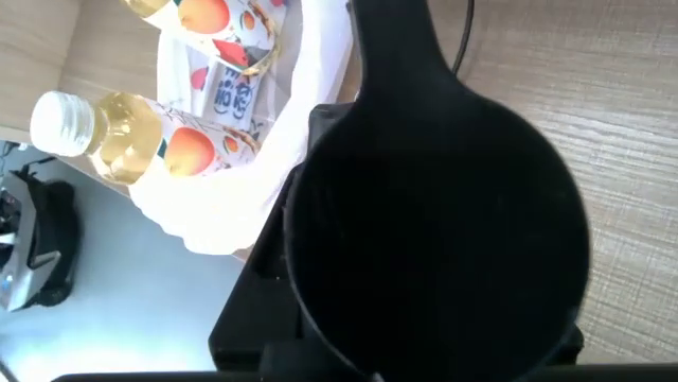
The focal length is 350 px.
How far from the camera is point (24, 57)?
54.6cm

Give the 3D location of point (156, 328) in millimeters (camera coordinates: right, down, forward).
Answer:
(-743, 567, 1404)

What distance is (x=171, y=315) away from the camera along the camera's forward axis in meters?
1.37

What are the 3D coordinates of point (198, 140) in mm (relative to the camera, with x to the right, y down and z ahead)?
(-115, -41, 285)

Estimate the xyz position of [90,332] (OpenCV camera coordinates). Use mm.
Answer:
(-1149, 663, 1589)

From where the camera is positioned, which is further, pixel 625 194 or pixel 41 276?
pixel 41 276

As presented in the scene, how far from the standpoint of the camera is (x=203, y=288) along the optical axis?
1.32m

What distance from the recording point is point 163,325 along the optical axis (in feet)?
4.54

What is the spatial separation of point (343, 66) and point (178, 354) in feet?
4.68

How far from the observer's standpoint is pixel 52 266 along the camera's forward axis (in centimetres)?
161.8

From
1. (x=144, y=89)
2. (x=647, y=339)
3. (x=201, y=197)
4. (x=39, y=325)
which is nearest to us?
(x=647, y=339)

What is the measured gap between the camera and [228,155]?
1.029 feet

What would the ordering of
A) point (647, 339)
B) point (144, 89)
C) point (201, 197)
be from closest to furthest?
point (647, 339) → point (201, 197) → point (144, 89)

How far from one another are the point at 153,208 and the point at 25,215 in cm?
175.2

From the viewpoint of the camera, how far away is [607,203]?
235 millimetres

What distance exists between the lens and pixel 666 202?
22.1cm

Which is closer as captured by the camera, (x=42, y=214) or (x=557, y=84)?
(x=557, y=84)

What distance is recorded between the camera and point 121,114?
0.25m

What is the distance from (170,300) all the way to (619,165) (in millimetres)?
1516

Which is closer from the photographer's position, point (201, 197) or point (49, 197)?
point (201, 197)

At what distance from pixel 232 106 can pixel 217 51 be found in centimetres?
7.0

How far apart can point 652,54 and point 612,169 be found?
3.19 inches

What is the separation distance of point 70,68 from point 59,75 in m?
0.02
